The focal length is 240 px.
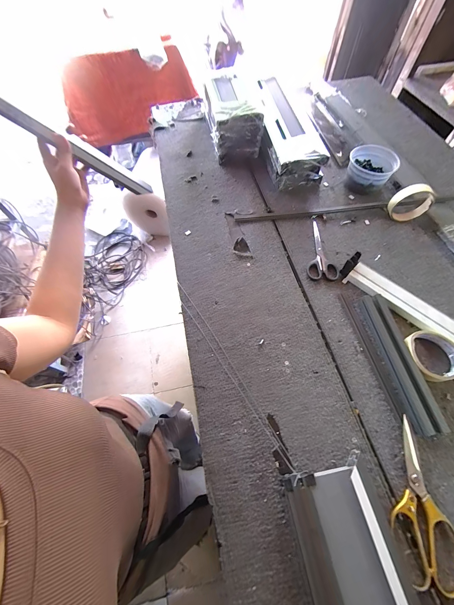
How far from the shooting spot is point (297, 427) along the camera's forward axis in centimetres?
38.9

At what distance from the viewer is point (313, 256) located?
550mm

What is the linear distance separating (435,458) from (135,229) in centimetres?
244.1

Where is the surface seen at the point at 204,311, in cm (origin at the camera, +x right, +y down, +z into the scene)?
(-4.6, 1.8, 49.9)

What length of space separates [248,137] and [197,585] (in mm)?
1809

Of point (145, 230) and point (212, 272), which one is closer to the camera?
point (212, 272)

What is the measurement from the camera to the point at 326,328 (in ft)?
1.532

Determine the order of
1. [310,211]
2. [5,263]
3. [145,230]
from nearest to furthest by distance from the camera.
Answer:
[310,211] → [5,263] → [145,230]

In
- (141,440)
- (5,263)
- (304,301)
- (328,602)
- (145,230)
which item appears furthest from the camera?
(145,230)

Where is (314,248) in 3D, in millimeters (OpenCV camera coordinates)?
(206, -125, 561)

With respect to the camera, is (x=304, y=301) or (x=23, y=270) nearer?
(x=304, y=301)

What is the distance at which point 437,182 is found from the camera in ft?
2.200

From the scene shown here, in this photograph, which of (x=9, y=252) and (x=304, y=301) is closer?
(x=304, y=301)

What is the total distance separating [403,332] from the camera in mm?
460

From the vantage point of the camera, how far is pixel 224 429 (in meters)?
0.394

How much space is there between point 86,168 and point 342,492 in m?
0.726

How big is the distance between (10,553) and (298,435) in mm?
344

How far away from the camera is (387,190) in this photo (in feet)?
2.178

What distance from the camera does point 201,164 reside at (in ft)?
2.470

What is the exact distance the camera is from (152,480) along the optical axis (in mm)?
387

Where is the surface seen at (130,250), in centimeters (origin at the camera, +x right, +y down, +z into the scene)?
(-85.7, -46.3, 213.7)

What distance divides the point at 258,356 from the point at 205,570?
1320mm

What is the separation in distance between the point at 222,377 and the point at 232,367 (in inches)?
1.01
